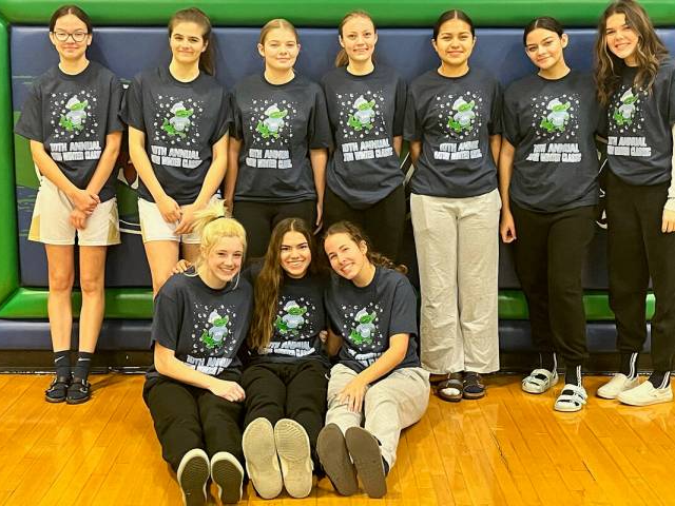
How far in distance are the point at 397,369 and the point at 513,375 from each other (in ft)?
2.70

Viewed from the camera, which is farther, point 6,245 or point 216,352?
point 6,245

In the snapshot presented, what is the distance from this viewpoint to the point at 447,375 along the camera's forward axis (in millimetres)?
3728

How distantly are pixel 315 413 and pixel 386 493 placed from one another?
39 centimetres

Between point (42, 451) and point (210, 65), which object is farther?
point (210, 65)

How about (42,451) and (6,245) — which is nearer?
(42,451)

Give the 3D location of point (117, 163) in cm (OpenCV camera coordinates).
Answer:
(-88, -36, 378)

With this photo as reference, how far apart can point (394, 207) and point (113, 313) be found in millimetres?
1272

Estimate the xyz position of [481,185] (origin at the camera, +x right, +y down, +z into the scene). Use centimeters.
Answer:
(55, -26, 359)

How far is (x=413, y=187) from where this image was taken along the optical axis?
3.65 metres

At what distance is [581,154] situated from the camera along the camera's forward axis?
3551mm

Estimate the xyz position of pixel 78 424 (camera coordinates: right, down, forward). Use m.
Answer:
(-0.93, 0.61, 3.40)

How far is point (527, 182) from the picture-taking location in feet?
11.8

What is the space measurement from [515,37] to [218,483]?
2.12 meters

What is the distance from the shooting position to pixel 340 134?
3602mm

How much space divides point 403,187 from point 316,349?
73 cm

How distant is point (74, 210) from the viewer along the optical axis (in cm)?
365

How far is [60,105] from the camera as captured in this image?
362 centimetres

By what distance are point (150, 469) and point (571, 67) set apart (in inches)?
87.8

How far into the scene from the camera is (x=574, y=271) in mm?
3569

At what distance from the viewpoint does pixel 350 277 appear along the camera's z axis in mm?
3283
